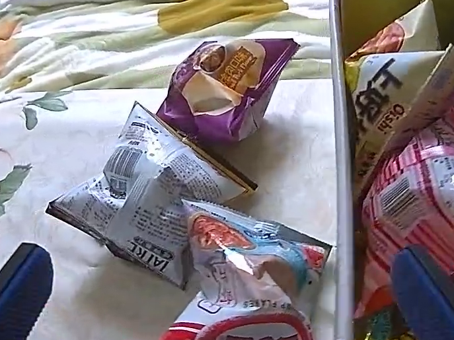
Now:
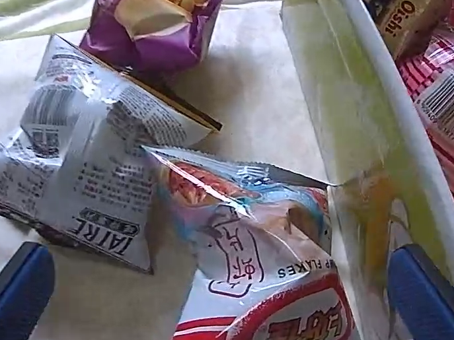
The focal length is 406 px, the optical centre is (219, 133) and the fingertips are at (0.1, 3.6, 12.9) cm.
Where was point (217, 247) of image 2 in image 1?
[213, 278]
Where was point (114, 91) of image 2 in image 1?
[170, 156]
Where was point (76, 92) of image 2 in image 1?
[142, 155]
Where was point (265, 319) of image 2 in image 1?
[223, 331]
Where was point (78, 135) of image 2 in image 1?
[137, 187]
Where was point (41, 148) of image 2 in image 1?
[115, 190]
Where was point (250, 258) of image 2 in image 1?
[231, 290]
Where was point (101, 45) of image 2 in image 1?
[173, 112]
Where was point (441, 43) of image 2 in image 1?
[415, 145]
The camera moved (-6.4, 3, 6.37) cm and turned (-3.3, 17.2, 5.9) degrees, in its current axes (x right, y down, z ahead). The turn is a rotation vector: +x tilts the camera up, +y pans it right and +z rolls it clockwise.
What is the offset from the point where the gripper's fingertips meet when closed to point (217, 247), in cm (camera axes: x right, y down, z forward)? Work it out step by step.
In image 1: (213, 278)
Lens distortion: small
With the camera's turn undone = (213, 278) rotated by (3.3, -17.2, -5.9) degrees = (103, 264)
Disparity in x = 103 − 217 = -114 px
Pixels from centre = 103 − 219 = -116 px
Depth = (focal length × move right − pixels from centre × move ahead) ÷ disparity = (406 × (-6.4) − (-116) × 6.37) ÷ (-114) = (-2598.4 − (-738.92)) ÷ (-114) = -1859.48 ÷ (-114) = 16.3 cm
Right of the camera = (x − centre x) × depth ÷ focal length = (217 − 219) × 16.3 ÷ 406 = -0.1 cm
Down from the camera = (y − centre y) × depth ÷ focal length = (247 − 133) × 16.3 ÷ 406 = 4.6 cm
From the fingertips = (right, down, depth) − fingertips = (-0.1, 4.6, 16.3) − (0.1, 3.6, 12.9) = (-0.2, 1.0, 3.4) cm
If I closed now, would that point be between the fingertips? no
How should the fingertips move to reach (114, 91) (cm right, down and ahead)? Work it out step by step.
In image 1: (170, 156)
Lens distortion: small
With the camera's turn undone = (170, 156) rotated by (3.3, -17.2, -5.9) degrees = (40, 145)
Disparity in x = 40 − 114 = -74 px
Pixels from centre = 40 − 219 = -179 px
Depth = (focal length × move right − pixels from centre × move ahead) ÷ disparity = (406 × (-6.4) − (-179) × 6.37) ÷ (-74) = (-2598.4 − (-1140.23)) ÷ (-74) = -1458.17 ÷ (-74) = 19.7 cm
Right of the camera = (x − centre x) × depth ÷ focal length = (114 − 219) × 19.7 ÷ 406 = -5.1 cm
Down from the camera = (y − centre y) × depth ÷ focal length = (91 − 133) × 19.7 ÷ 406 = -2.0 cm
From the fingertips = (right, down, depth) − fingertips = (-5.1, -2.0, 19.7) − (0.1, 3.6, 12.9) = (-5.2, -5.6, 6.8) cm
If I closed now, would that point be between the fingertips? no
